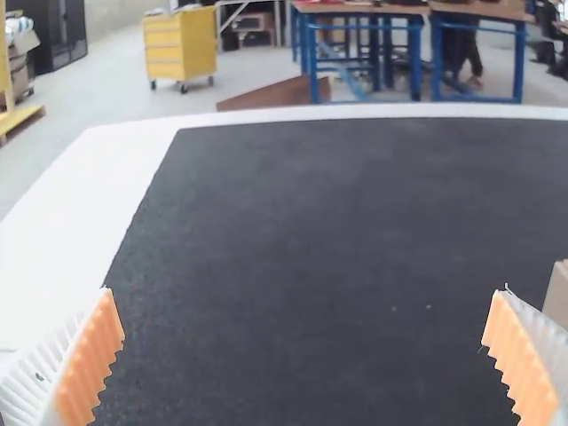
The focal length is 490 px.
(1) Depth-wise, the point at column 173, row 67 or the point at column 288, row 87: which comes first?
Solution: The point at column 288, row 87
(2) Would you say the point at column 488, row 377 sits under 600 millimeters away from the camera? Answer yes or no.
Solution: Yes
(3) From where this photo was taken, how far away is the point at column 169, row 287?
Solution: 462 millimeters
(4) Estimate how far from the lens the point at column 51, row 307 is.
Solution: 429 millimeters
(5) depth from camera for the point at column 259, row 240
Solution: 544 millimeters
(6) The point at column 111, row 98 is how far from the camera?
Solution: 4752 millimeters
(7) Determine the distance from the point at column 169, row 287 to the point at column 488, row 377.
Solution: 307 millimeters
